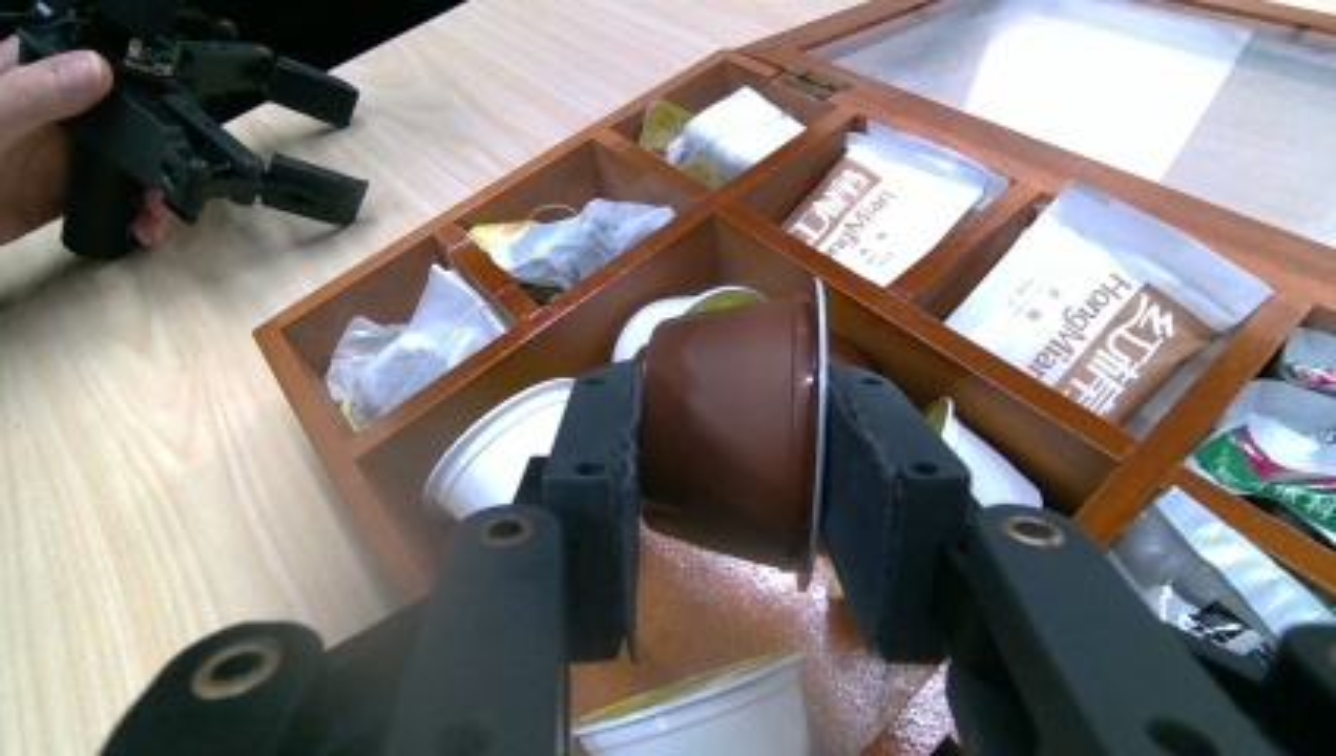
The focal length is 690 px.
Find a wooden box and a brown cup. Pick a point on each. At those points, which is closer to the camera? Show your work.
Wooden box: at (1101, 467), depth: about 13.9 cm
Brown cup: at (729, 360), depth: about 10.1 cm
Comparison: 10.1 < 13.9
Closer to the camera: brown cup
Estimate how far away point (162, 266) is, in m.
0.328
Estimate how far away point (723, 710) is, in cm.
12.2
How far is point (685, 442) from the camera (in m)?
0.099
